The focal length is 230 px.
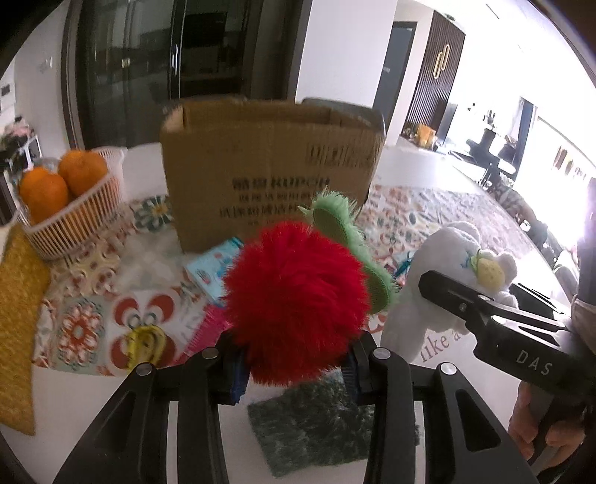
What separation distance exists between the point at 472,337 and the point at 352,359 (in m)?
0.28

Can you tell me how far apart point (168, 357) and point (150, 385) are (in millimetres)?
149

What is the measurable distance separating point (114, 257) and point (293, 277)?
0.29 metres

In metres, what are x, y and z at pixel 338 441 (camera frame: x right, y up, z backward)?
(0.032, -0.140, -0.125)

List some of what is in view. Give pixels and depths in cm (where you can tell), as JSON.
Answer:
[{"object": "open cardboard box", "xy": [268, 167], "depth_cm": 20.9}, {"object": "yellow mat", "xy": [15, 317]}, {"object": "bunny", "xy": [434, 255], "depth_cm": 13.6}, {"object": "blue packet", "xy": [214, 268], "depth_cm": 21.9}, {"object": "dark green fuzzy cloth", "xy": [316, 424], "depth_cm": 13.3}]

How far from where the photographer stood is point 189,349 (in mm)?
167

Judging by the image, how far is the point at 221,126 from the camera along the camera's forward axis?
0.17 metres

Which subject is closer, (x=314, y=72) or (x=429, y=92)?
(x=314, y=72)

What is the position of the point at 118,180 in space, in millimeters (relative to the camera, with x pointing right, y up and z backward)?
(-293, 121, -282)

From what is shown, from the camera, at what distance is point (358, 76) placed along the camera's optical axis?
117.0 cm

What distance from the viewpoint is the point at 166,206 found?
0.32 m

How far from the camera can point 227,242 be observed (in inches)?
9.63

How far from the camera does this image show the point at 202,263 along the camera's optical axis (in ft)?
0.72

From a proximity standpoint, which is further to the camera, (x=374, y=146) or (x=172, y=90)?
(x=172, y=90)

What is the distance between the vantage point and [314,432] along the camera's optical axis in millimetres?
129

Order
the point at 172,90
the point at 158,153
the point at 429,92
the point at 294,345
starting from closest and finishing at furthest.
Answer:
the point at 294,345 → the point at 158,153 → the point at 172,90 → the point at 429,92

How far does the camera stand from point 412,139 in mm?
2268

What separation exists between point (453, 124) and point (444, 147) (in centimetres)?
47.5
